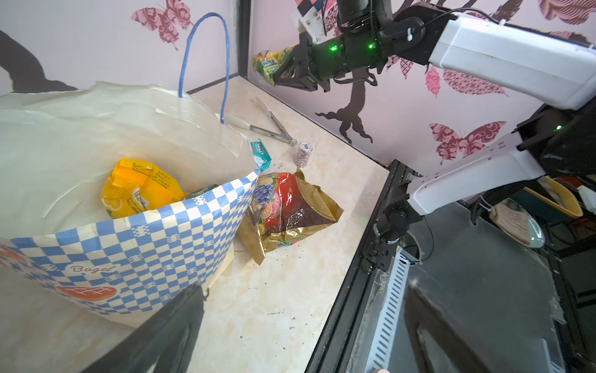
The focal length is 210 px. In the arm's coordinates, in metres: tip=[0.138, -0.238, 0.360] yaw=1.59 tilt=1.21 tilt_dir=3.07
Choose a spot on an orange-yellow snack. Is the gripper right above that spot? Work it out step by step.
Orange-yellow snack: at (139, 190)
Going straight down, the gripper lands at: (253, 357)
Gap right in the image ≈ -0.238 m
Gap up in the image ≈ 0.208 m
Image right, in the arm's axes = (cos(yaw), sin(yaw)) = (cos(1.59), sin(1.59)) = (-0.019, 1.000)
Image up, in the arm's axes = (-sin(yaw), cos(yaw)) = (-1.000, -0.019)
Move = gap right × image right + gap up × image up = -0.238 × (-0.019, 1.000) + 0.208 × (-1.000, -0.019) = (-0.203, -0.242) m
New position = tip + move = (0.138, -0.238) + (-0.203, -0.242) = (-0.065, -0.480) m
Distance to move = √((-0.203)² + (-0.242)²) = 0.316 m
Lined up (within 0.02 m)? 0.316 ≥ 0.02, so no
